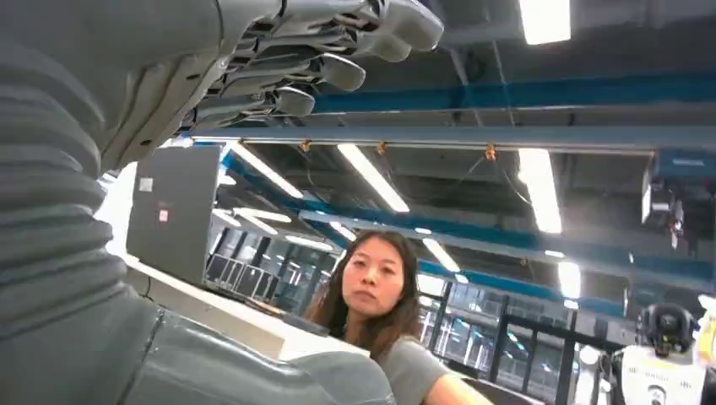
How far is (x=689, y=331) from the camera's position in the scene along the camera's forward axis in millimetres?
1608

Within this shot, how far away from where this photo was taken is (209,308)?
1.651 ft
